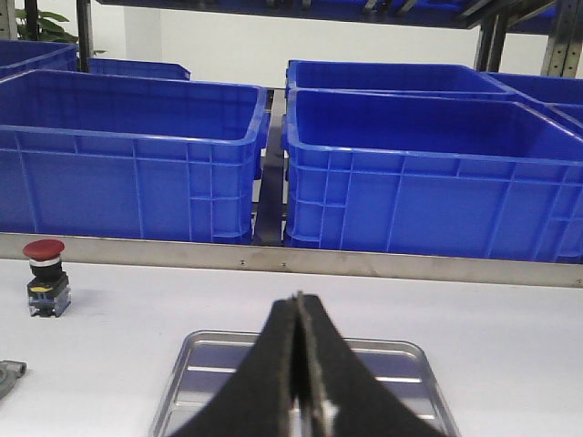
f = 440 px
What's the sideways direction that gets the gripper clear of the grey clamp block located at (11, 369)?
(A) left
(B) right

B

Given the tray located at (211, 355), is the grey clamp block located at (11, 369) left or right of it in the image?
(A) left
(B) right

A

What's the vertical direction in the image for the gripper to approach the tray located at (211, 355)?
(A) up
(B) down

B

